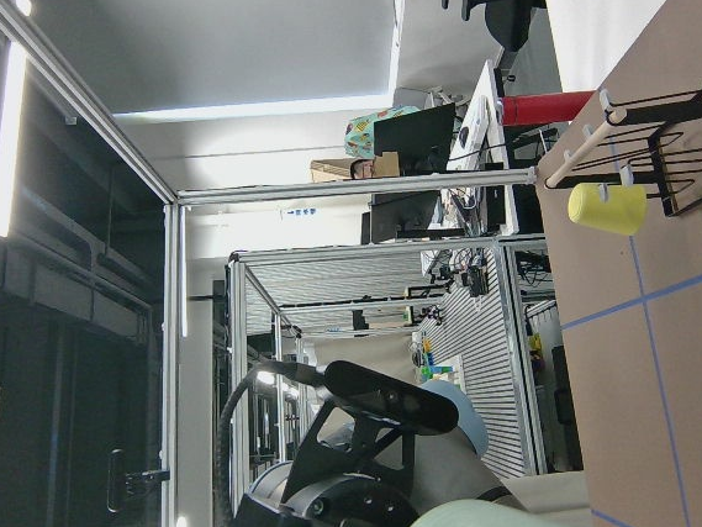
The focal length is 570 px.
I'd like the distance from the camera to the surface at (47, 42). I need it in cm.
81.2
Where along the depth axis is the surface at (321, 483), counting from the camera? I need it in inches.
12.7
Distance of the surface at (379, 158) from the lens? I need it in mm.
2260
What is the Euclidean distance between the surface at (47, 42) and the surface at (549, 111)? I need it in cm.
99.2
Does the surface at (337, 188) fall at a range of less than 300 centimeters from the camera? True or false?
True.
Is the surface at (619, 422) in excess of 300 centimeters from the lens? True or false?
False.
